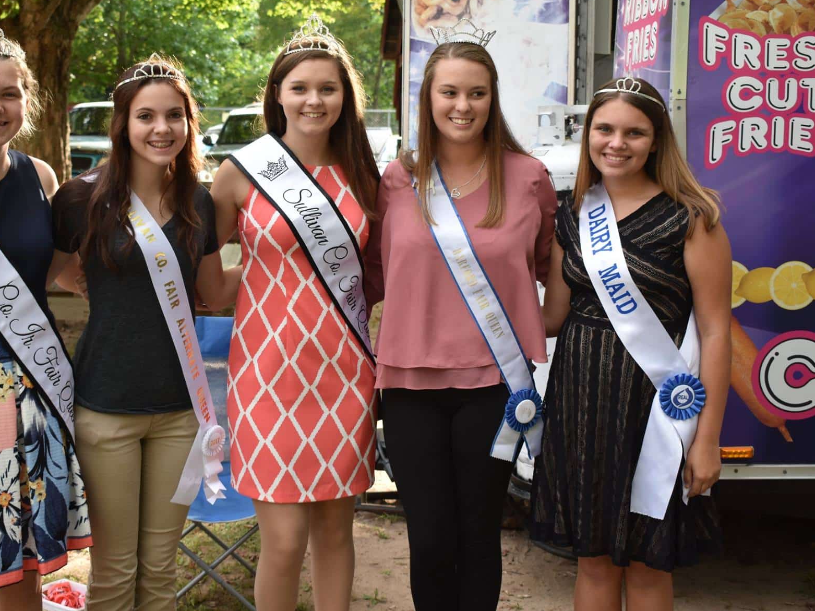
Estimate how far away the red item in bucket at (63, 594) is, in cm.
340.0
